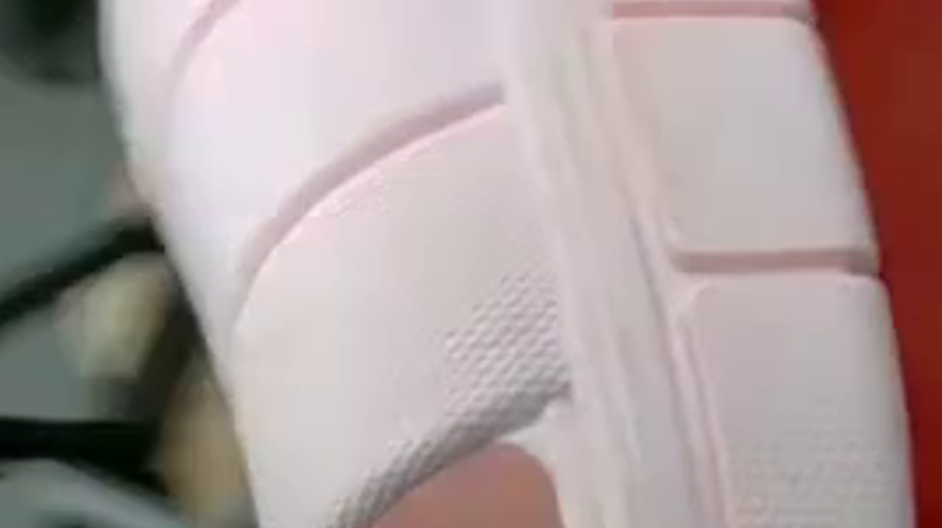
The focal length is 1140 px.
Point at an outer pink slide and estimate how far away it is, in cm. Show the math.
Pixel: (485, 124)
Edge pixels: (257, 491), (884, 303)
Span in pixels = √((884 − 257)² + (491 − 303)²) = 655 px
Real span ≈ 5.4 cm
Distance = focal length × real span ÷ span in pixels = 1140 × 5.4 ÷ 655 = 9.4 cm
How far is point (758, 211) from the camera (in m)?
0.084
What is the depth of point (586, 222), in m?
0.083
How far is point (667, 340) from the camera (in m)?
0.081
